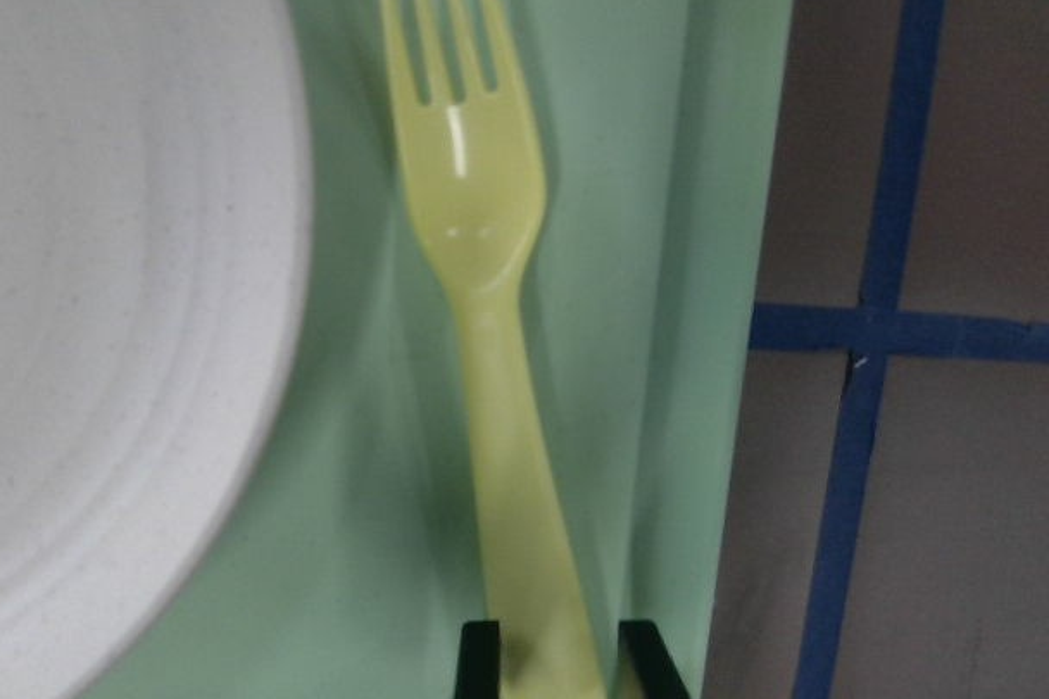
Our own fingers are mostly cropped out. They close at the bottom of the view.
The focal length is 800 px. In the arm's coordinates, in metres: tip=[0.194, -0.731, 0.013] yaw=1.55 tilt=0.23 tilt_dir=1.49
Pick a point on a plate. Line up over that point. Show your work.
Plate: pixel (130, 190)
Spot straight below the gripper: (559, 672)
Gap right in the picture ≈ -0.074 m
Gap up in the picture ≈ 0.094 m
Picture right, in the arm's axes = (cos(yaw), sin(yaw)) = (cos(1.55), sin(1.55)) = (0.021, 1.000)
Picture up, in the arm's axes = (-sin(yaw), cos(yaw)) = (-1.000, 0.021)
Move = gap right · picture right + gap up · picture up = -0.074 · (0.021, 1.000) + 0.094 · (-1.000, 0.021) = (-0.096, -0.072) m
New position = tip + move = (0.194, -0.731) + (-0.096, -0.072) = (0.098, -0.803) m
Distance to move = √((-0.096)² + (-0.072)²) = 0.120 m
Already lined up (within 0.02 m)? 0.120 ≥ 0.02, so no
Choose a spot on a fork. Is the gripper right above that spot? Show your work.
Fork: pixel (468, 135)
Spot straight below the gripper: (559, 672)
Gap right in the picture ≈ -0.015 m
Gap up in the picture ≈ 0.105 m
Picture right, in the arm's axes = (cos(yaw), sin(yaw)) = (cos(1.55), sin(1.55)) = (0.021, 1.000)
Picture up, in the arm's axes = (-sin(yaw), cos(yaw)) = (-1.000, 0.021)
Move = gap right · picture right + gap up · picture up = -0.015 · (0.021, 1.000) + 0.105 · (-1.000, 0.021) = (-0.105, -0.013) m
New position = tip + move = (0.194, -0.731) + (-0.105, -0.013) = (0.089, -0.744) m
Distance to move = √((-0.105)² + (-0.013)²) = 0.106 m
Lined up (within 0.02 m)? 0.106 ≥ 0.02, so no
